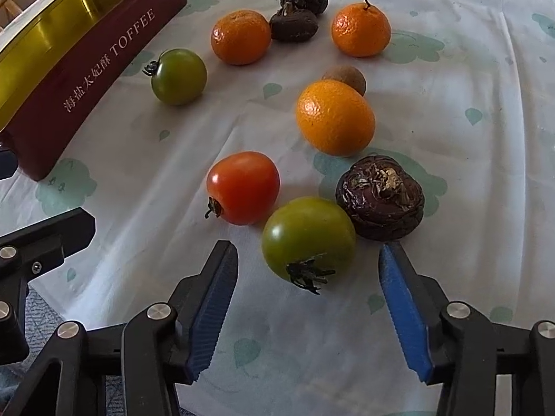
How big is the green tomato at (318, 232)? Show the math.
Actual span ≈ 3.5 cm
Edge pixels: (274, 272), (343, 211)
Apparent span = √((343 − 274)² + (272 − 211)²) = 92 px
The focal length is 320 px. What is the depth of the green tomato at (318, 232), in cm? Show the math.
Distance from the camera = focal length × actual span ÷ apparent span = 320 × 3.5 ÷ 92 = 12.2 cm
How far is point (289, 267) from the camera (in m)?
0.114
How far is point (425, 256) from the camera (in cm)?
13.6
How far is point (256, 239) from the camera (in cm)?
14.6
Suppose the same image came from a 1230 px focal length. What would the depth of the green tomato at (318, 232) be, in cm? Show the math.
Distance from the camera = focal length × actual span ÷ apparent span = 1230 × 3.5 ÷ 92 = 46.8 cm
